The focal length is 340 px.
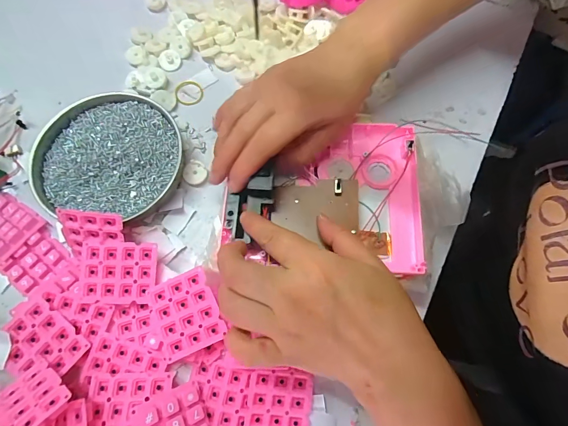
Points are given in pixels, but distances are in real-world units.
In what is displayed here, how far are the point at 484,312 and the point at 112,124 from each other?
1.279ft

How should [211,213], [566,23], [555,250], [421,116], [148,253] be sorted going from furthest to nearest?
[566,23], [421,116], [211,213], [148,253], [555,250]

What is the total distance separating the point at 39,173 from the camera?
31.5 cm

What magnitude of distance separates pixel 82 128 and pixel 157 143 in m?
0.077

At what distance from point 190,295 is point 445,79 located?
0.350m

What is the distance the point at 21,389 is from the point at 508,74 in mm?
536

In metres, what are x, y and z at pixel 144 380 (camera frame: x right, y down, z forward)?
(-0.105, 0.127, 0.254)

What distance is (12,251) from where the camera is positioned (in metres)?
0.297

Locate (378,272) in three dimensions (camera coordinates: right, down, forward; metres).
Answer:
(0.061, 0.039, 0.218)

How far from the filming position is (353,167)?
0.303m

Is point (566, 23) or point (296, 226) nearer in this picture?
point (296, 226)

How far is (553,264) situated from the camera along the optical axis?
19.4cm

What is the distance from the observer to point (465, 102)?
14.47 inches

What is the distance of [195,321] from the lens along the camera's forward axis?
26.3cm

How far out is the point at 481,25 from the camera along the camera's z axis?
15.52 inches

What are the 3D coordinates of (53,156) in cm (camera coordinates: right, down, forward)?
(-22.1, -5.4, 32.3)

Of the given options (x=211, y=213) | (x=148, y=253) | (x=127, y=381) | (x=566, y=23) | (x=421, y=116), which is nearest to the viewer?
(x=127, y=381)

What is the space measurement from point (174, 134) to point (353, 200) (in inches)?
7.27

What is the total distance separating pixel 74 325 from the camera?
0.270m

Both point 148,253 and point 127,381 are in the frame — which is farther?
point 148,253

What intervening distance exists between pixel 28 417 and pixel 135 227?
154mm

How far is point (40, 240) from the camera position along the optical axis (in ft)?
0.996

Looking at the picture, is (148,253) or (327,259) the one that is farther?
(148,253)
